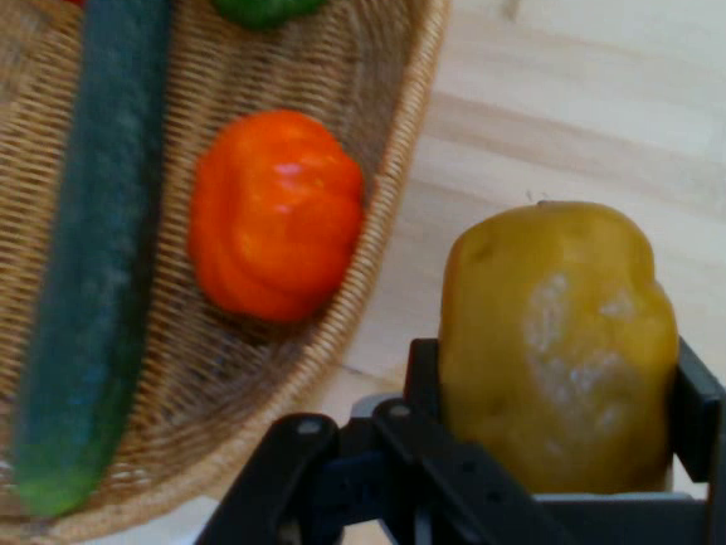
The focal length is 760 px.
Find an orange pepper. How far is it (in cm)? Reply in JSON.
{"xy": [271, 217], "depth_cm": 27.6}
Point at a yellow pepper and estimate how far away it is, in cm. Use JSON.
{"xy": [554, 336], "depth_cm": 15.2}
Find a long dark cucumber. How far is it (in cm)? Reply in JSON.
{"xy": [94, 217], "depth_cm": 27.9}
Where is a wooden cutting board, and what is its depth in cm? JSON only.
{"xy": [631, 79], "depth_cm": 36.6}
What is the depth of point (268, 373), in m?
0.325
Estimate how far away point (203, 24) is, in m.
0.385
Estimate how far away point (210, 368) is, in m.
0.332
